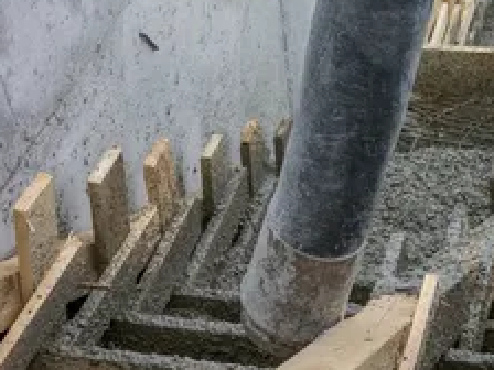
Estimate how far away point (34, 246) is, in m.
3.65
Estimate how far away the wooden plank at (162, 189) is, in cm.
427.7
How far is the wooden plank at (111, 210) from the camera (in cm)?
398.6
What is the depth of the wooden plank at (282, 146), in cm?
562.5
